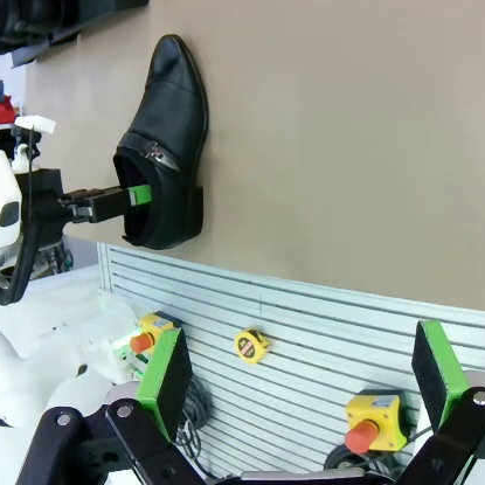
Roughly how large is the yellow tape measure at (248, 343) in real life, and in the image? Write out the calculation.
True size ≈ 5.8 cm
Edge pixels: (238, 333), (262, 356)
Size in the image = √((262 − 238)² + (356 − 333)²) = 33 px
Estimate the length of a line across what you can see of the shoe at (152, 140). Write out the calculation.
True size ≈ 10.3 cm
Edge pixels: (121, 139), (203, 144)
Size in the image = √((203 − 121)² + (144 − 139)²) = 82 px
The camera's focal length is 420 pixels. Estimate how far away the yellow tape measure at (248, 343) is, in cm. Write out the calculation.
Depth = focal length × true size / size in the image = 420 × 5.8 / 33 = 73.8 cm
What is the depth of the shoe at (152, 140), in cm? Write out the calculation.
Depth = focal length × true size / size in the image = 420 × 10.3 / 82 = 52.8 cm
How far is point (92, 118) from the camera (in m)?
0.68
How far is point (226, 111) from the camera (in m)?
0.50
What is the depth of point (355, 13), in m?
0.39
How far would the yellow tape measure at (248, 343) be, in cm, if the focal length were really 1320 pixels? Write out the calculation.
Depth = focal length × true size / size in the image = 1320 × 5.8 / 33 = 232.0 cm
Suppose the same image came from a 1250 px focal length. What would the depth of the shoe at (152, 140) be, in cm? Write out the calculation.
Depth = focal length × true size / size in the image = 1250 × 10.3 / 82 = 157.0 cm
